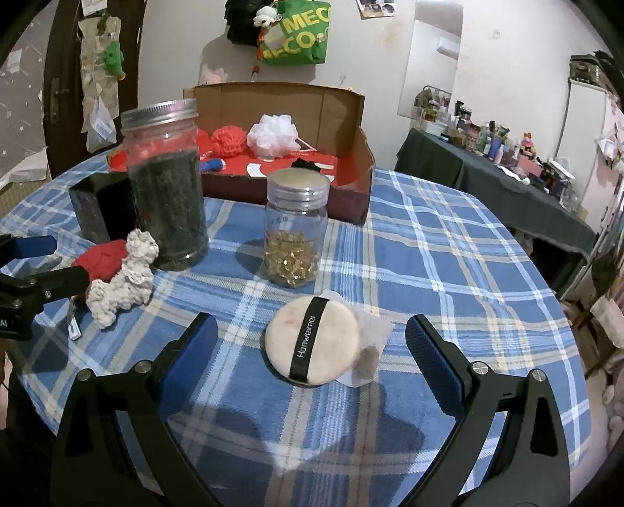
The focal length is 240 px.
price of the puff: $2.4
Compute the depth of the cluttered side table seen at (x=507, y=164) in camera coordinates. (in meters) The cluttered side table seen at (x=507, y=164) has a depth from the camera of 0.931 m.
What's the distance to the tablecloth seen at (x=449, y=254) from the camera position? (in meters) The camera sees the tablecloth seen at (x=449, y=254) at a depth of 0.241 m.
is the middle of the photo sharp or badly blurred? fairly sharp
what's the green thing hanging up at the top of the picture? a green bag with yellow lettering
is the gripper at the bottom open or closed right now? open
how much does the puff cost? $2.4
The round beige powder puff seen at (x=312, y=339): less than 0.077 m from camera? Reply YES or NO. NO
